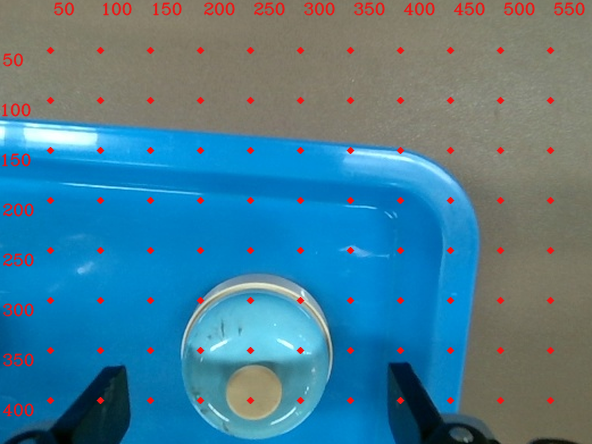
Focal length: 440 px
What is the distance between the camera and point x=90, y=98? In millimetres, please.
186 mm

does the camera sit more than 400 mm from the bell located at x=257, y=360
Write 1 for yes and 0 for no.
0

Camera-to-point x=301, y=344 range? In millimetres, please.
168 mm

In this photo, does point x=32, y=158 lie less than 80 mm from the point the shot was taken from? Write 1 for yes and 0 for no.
0

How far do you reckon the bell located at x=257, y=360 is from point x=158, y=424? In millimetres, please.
76 mm

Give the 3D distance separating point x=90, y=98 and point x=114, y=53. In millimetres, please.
22 mm

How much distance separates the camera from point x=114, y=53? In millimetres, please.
184 mm

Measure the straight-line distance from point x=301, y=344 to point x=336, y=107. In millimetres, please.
100 mm

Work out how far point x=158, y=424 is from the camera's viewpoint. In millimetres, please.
204 mm

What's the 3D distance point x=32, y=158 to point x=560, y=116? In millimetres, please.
217 mm

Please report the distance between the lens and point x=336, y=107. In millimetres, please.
190 mm

